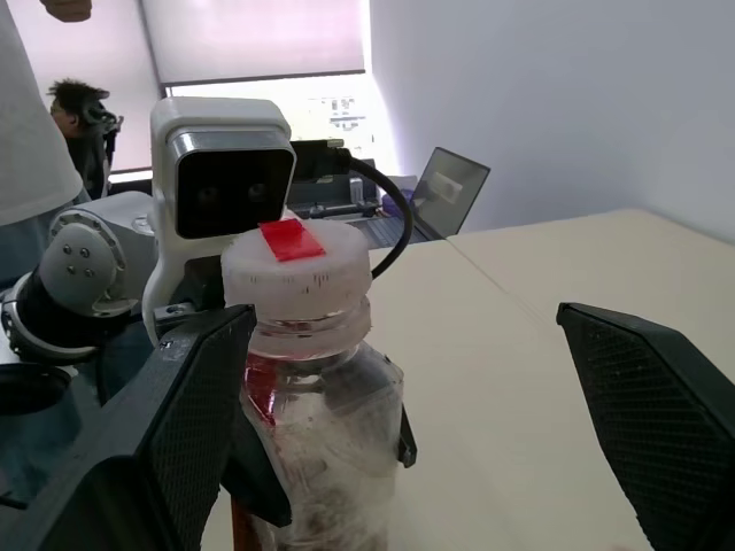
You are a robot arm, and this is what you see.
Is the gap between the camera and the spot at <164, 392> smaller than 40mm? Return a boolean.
False

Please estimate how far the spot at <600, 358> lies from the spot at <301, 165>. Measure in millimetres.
118

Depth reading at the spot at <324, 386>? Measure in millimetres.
127

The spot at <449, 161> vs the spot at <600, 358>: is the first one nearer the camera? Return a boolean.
False

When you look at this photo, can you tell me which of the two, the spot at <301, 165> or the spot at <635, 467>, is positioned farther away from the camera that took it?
spot at <301, 165>

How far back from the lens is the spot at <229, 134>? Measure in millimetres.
148

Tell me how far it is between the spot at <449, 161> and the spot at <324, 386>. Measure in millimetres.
902

